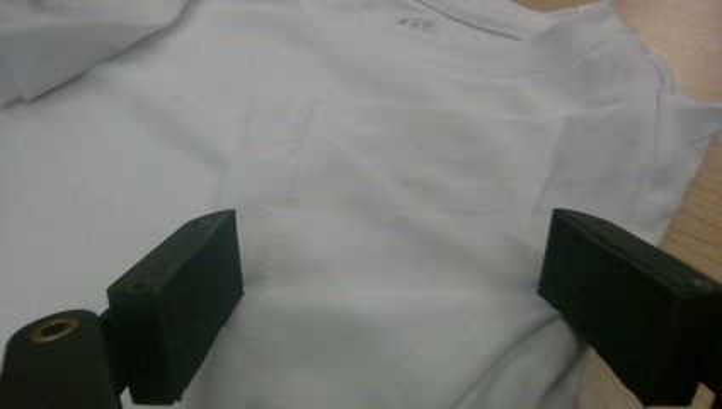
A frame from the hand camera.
Input: Tell me how far into the scene pixel (x=584, y=21) sits, measured from the camera. Answer in a sentence.
Output: Along the camera's viewing axis, pixel (x=584, y=21) is 15.7 cm out.
Input: Tell me how far into the scene pixel (x=566, y=236) sits, measured from the camera. Answer in a sentence.
Output: Along the camera's viewing axis, pixel (x=566, y=236) is 7.9 cm out.
Input: Tell me how far into the scene pixel (x=538, y=326) sits, measured from the camera. Answer in a sentence.
Output: Along the camera's viewing axis, pixel (x=538, y=326) is 8.4 cm out.
Input: Tell me how far into the scene pixel (x=91, y=222) sits, measured from the camera. Answer in a sentence.
Output: Along the camera's viewing axis, pixel (x=91, y=222) is 11.5 cm out.
Input: Tell me how far into the scene pixel (x=154, y=259) sits, measured from the camera. Answer in a sentence.
Output: Along the camera's viewing axis, pixel (x=154, y=259) is 6.7 cm out.
Input: Tell me how far into the scene pixel (x=528, y=259) sits, measured from the camera. Answer in a sentence.
Output: Along the camera's viewing axis, pixel (x=528, y=259) is 10.4 cm out.
Input: how far away is pixel (x=499, y=218) from the camera in this shot
Answer in a sentence.
Output: The camera is separated from pixel (x=499, y=218) by 11.1 cm.
Input: Could you work out the distance between pixel (x=154, y=259) and pixel (x=499, y=218)? Answer in a sentence.
Output: The distance from pixel (x=154, y=259) to pixel (x=499, y=218) is 9.1 cm.
